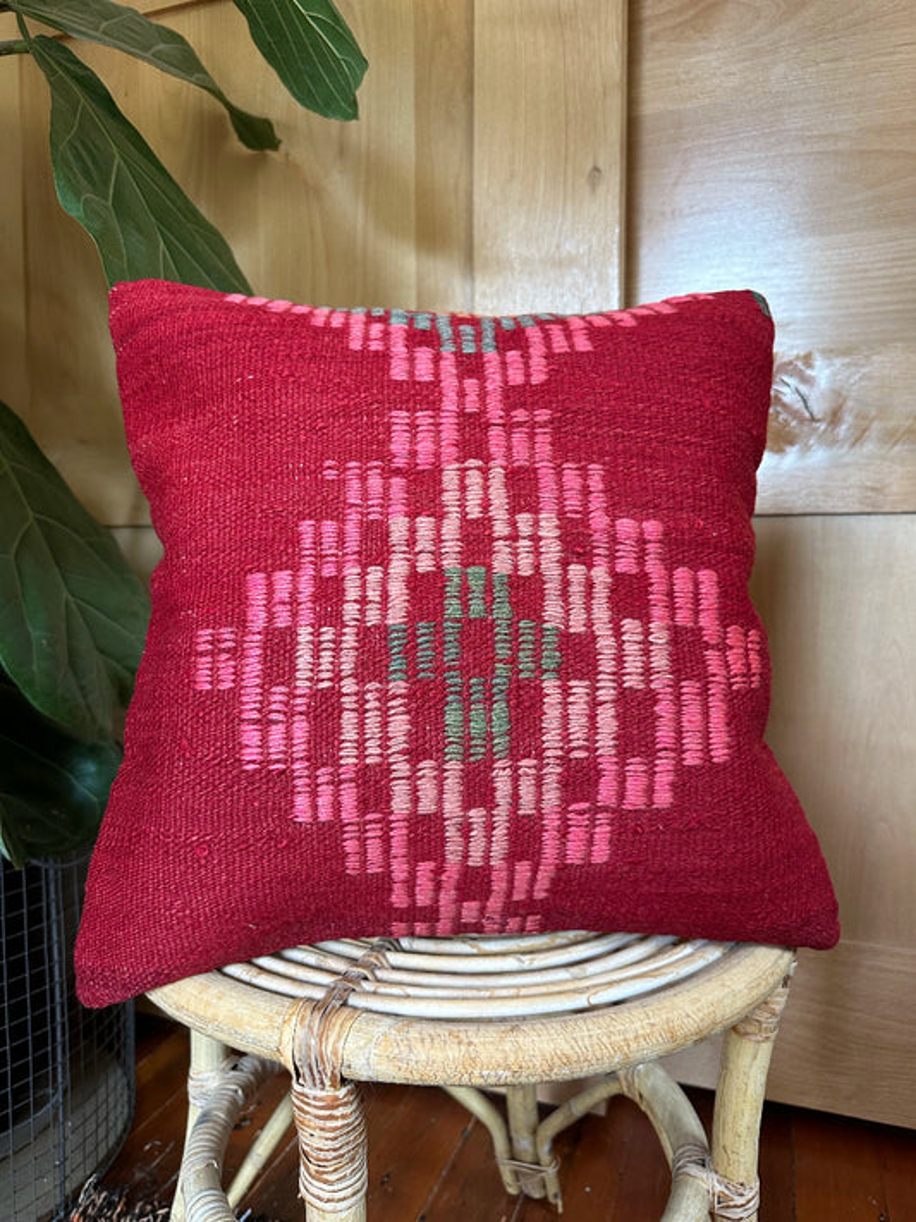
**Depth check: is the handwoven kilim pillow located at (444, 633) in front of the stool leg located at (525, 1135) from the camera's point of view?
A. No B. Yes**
B. Yes

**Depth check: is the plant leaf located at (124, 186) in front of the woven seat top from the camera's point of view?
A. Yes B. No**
B. No

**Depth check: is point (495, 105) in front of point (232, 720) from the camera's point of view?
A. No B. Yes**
A. No

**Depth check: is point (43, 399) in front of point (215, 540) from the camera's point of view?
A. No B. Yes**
A. No

